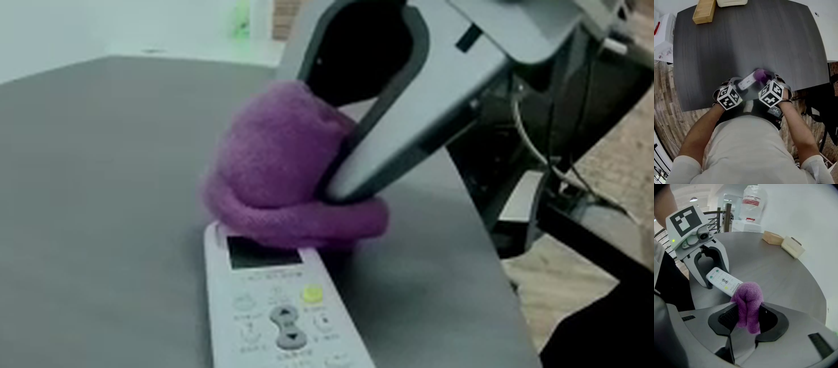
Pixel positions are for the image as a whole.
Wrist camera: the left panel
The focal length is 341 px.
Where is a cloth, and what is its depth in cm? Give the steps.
Location: (280, 173)
Endpoints: (254, 98), (311, 246)
Size in pixels = sqrt((311 - 254)^2 + (246 - 98)^2) = 159 px
True size: about 6.5 cm
Distance from the camera = focal length * true size / size in pixels = 341 * 6.5 / 159 = 13.9 cm
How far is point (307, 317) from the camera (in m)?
0.106
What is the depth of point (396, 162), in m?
0.133
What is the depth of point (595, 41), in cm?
10.7
